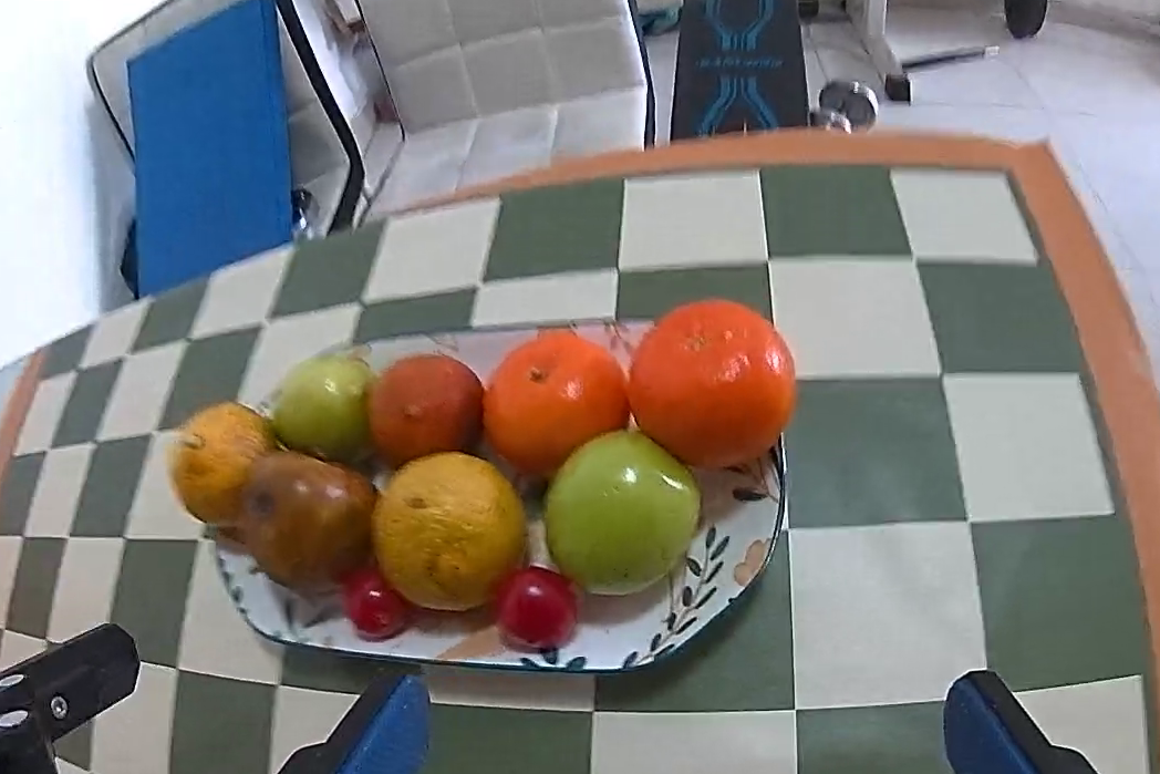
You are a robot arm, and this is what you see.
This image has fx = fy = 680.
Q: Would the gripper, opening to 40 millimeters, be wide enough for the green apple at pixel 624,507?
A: No.
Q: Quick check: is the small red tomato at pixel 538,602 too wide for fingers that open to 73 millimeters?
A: No.
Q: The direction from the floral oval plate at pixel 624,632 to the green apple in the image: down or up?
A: up
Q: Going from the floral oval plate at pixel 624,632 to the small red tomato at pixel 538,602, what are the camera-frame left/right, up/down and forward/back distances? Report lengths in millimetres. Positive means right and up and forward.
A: (-30, +14, -15)
